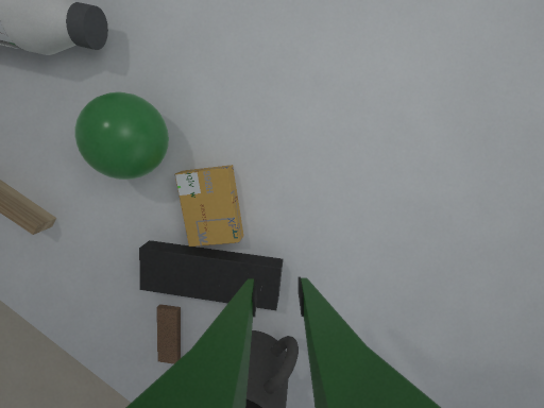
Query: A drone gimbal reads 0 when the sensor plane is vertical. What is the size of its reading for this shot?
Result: 74 deg
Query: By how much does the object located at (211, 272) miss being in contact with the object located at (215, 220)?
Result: 7 mm
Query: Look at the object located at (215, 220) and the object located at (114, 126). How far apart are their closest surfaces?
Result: 14 mm
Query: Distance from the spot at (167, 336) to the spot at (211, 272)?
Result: 95 mm
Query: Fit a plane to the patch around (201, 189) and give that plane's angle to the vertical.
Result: 90 deg
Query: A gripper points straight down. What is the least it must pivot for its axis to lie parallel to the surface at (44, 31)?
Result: 48 deg
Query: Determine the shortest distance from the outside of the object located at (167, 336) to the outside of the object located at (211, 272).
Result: 24 mm
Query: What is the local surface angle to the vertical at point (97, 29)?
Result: 0 deg
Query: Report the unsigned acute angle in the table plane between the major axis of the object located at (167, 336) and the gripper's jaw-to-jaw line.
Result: 85 deg
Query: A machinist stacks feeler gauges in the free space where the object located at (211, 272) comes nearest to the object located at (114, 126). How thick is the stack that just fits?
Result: 66 mm
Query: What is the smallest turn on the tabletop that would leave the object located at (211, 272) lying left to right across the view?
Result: 5 deg
